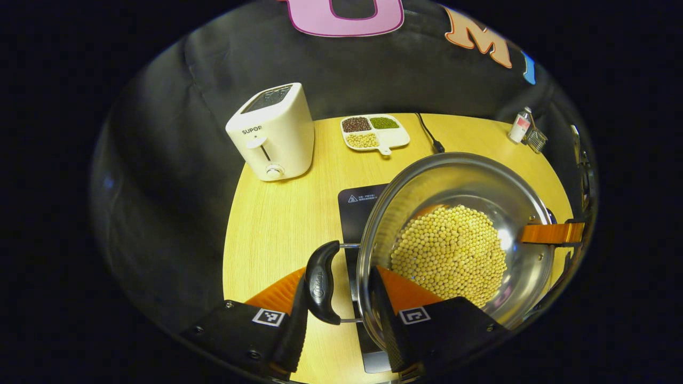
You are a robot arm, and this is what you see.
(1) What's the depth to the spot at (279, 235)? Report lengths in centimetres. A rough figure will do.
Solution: 25 centimetres
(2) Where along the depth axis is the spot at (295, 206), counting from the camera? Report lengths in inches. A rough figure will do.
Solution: 11 inches
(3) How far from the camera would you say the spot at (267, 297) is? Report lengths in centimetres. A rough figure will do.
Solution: 8 centimetres
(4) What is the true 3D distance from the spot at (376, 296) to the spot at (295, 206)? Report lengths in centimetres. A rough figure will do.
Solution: 22 centimetres
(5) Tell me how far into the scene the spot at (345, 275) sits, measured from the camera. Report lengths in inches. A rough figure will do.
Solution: 8 inches
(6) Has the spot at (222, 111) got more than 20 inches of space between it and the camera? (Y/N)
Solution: N
